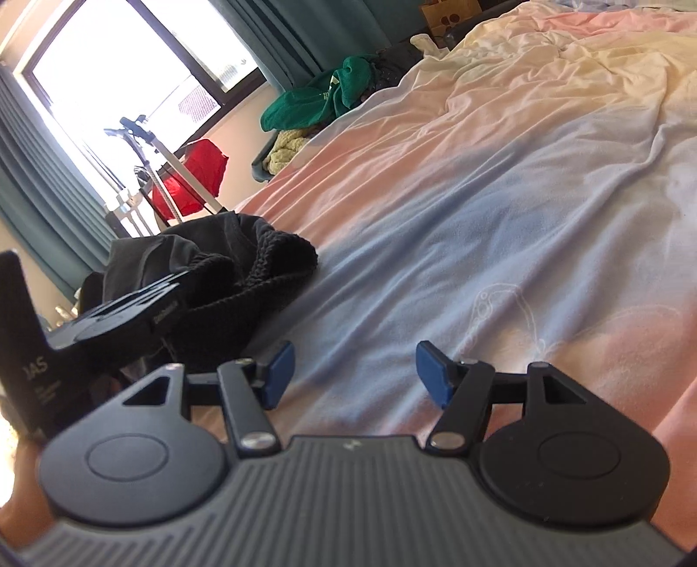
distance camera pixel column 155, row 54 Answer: 133 centimetres
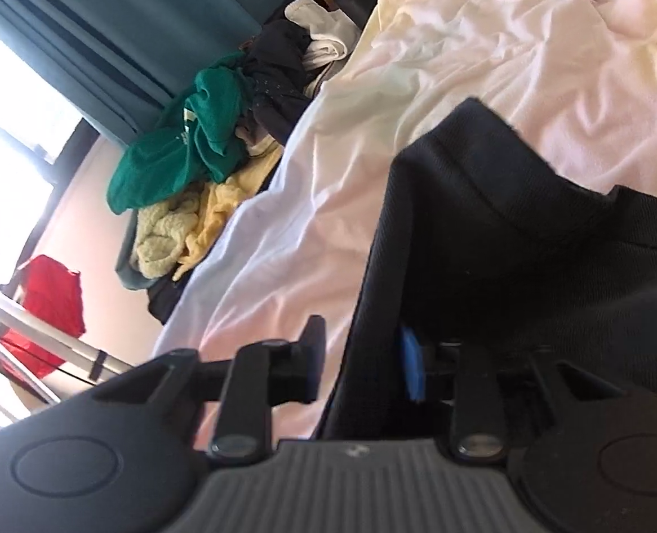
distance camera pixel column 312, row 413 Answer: 24 centimetres
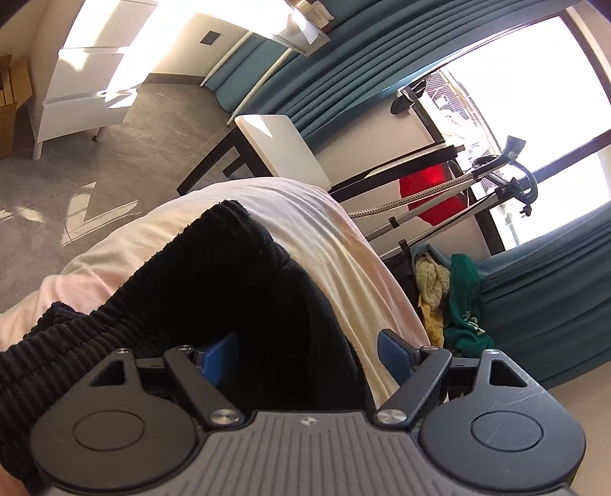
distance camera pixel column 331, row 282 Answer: 38 centimetres
